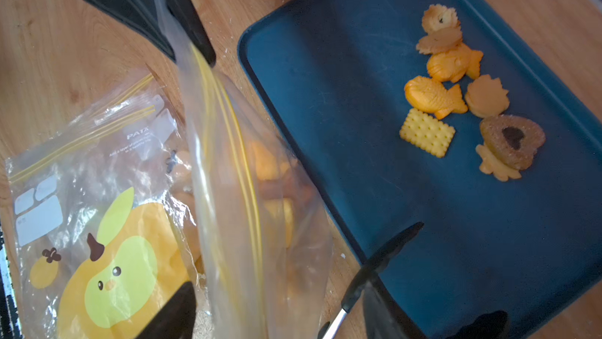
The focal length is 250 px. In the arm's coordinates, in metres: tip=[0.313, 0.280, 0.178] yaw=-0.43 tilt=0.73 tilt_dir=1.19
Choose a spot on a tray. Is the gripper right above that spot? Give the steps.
Tray: at (317, 49)
Spot straight below the gripper: (288, 251)
Gap right in the image ≈ 0.033 m
Gap up in the image ≈ 0.209 m
Image right, in the arm's axes = (cos(yaw), sin(yaw)) = (cos(-0.43), sin(-0.43)) = (0.909, -0.417)
Image up, in the arm's axes = (-sin(yaw), cos(yaw)) = (0.417, 0.909)
Move = gap right · image right + gap up · image up = 0.033 · (0.909, -0.417) + 0.209 · (0.417, 0.909) = (0.117, 0.176) m
Target = tip + move = (0.313, 0.280) + (0.117, 0.176) = (0.430, 0.456) m
Length of the move = √(0.117² + 0.176²) = 0.211 m
Lined up (within 0.02 m)? 0.211 ≥ 0.02, so no
